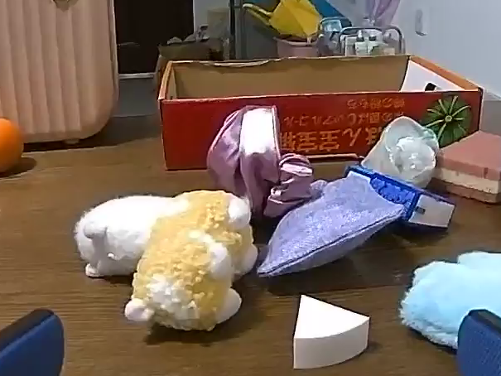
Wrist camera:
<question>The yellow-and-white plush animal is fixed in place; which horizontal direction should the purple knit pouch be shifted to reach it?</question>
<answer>Left.</answer>
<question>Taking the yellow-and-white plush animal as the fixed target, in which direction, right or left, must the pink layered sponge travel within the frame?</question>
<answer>Left.</answer>
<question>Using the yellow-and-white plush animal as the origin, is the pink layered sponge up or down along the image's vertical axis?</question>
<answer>Up.</answer>
